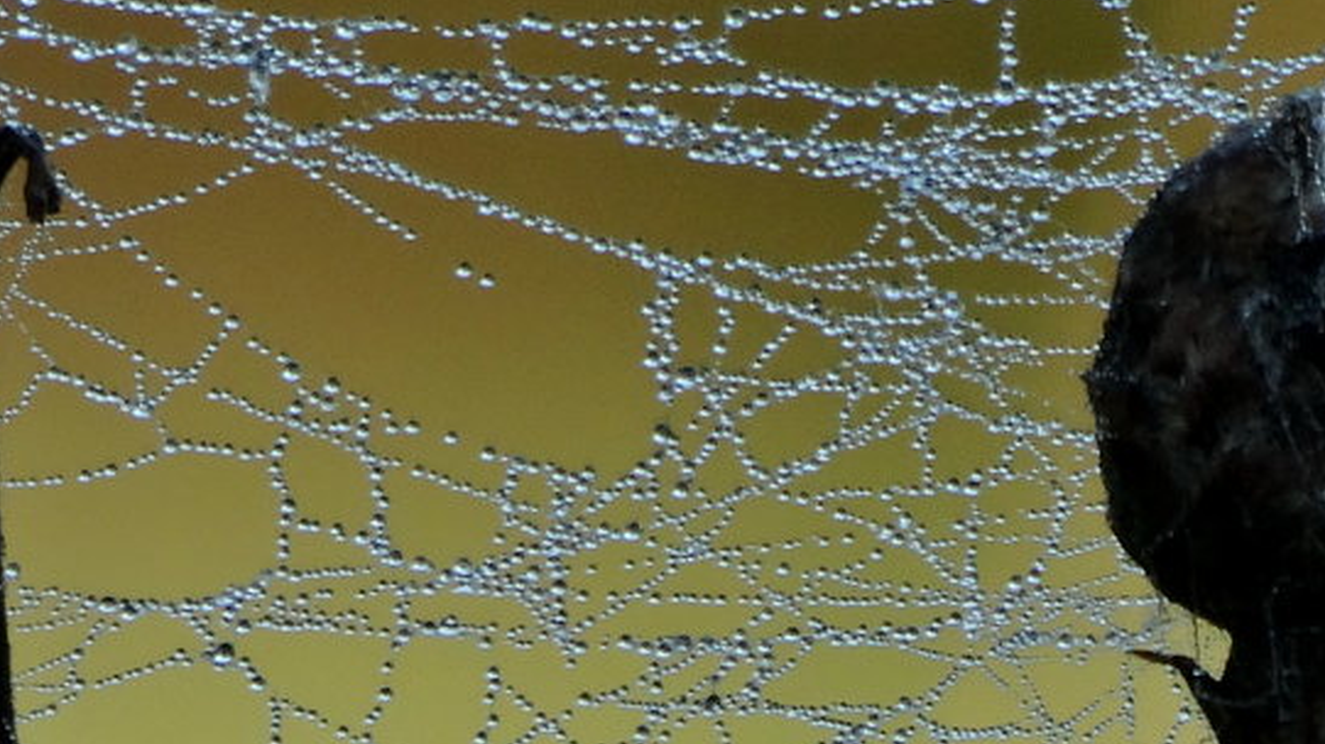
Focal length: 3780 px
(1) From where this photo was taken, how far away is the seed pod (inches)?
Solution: About 3.0 inches.
